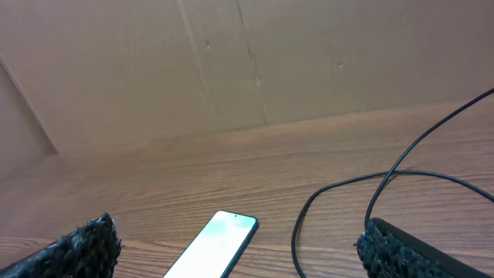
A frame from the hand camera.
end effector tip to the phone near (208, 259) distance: 24.9 centimeters
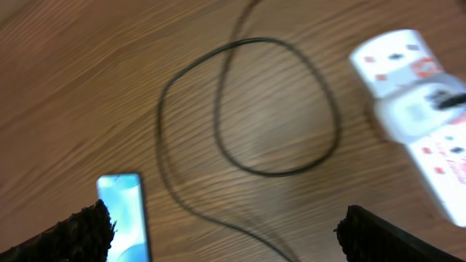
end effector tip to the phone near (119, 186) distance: 30.2 centimeters
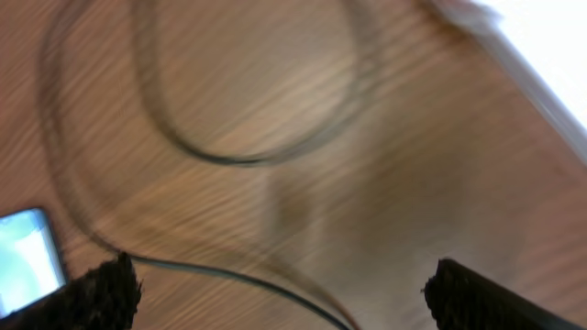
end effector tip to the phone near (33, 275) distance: 26.2 centimeters
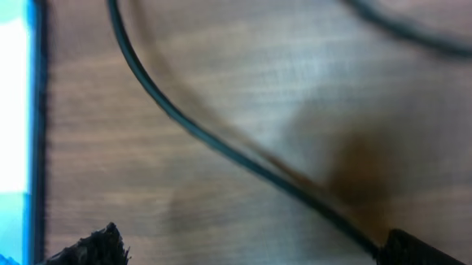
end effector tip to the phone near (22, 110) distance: 13.2 centimeters
